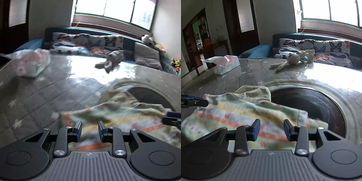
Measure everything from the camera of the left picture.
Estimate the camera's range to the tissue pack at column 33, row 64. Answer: approx. 28.3 cm
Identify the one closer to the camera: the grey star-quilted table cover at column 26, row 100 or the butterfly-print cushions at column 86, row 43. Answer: the grey star-quilted table cover
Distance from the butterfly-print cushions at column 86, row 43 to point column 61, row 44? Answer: approx. 39.9 cm
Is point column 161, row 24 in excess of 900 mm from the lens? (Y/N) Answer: Y
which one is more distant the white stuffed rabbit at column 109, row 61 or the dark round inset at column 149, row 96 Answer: the white stuffed rabbit
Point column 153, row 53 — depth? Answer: approx. 166.4 cm
